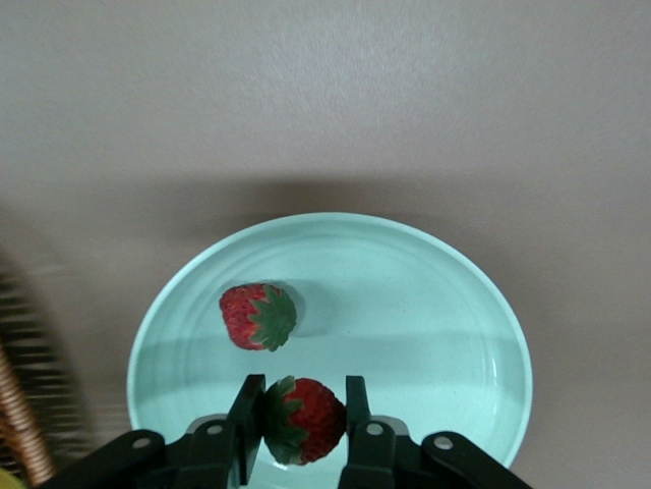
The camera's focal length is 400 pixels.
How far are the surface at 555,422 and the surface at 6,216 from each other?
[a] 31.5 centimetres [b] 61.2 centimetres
a
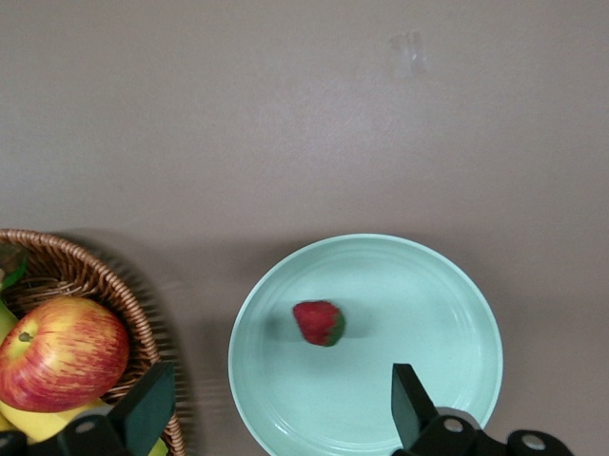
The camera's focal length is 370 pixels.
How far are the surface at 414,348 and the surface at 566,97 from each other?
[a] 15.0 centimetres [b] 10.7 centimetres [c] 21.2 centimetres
c
